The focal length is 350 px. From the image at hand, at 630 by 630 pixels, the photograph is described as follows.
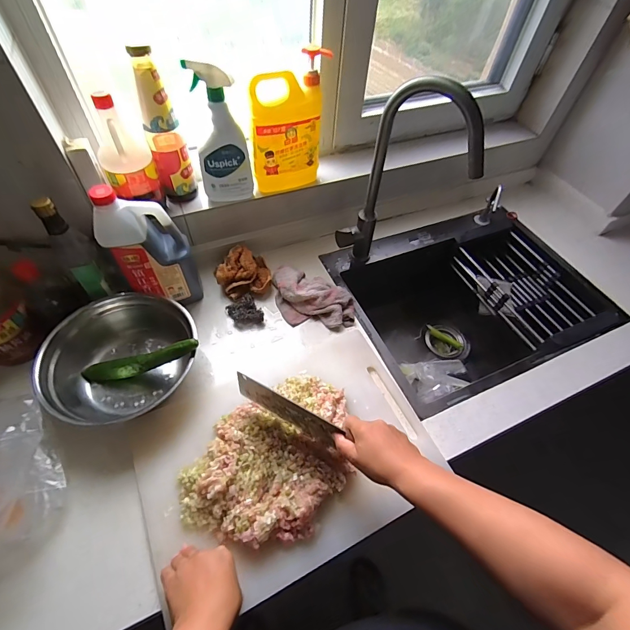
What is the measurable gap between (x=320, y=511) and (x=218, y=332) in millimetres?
408

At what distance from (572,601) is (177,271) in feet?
2.374

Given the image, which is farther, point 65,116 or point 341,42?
point 341,42

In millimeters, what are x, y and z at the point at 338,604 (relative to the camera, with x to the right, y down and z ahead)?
(80, 969, 1167)

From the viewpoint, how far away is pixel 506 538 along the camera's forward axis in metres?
0.350

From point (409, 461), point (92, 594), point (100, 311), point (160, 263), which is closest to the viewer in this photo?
point (409, 461)

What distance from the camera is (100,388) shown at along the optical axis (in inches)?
26.19

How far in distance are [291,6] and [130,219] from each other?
0.537 m

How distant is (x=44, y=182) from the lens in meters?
0.626

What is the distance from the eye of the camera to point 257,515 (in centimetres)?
51.0

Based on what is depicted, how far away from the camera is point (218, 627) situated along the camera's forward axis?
36.4cm

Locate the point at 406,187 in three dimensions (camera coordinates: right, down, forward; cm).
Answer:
(26.8, -37.7, 102.9)

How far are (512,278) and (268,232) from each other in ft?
2.469

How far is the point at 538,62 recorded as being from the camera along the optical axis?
1016 millimetres

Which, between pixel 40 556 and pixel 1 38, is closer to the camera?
pixel 1 38

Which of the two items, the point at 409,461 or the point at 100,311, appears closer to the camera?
the point at 409,461

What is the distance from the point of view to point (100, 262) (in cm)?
68.7

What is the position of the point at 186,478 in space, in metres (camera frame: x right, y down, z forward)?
(-0.203, 0.257, 0.548)

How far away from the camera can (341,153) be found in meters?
0.964

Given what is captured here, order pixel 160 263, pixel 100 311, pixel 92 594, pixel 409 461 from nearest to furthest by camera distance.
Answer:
pixel 409 461 < pixel 92 594 < pixel 100 311 < pixel 160 263

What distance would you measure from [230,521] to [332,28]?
0.917 meters

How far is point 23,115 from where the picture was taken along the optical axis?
1.929ft

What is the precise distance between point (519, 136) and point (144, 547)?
58.14 inches
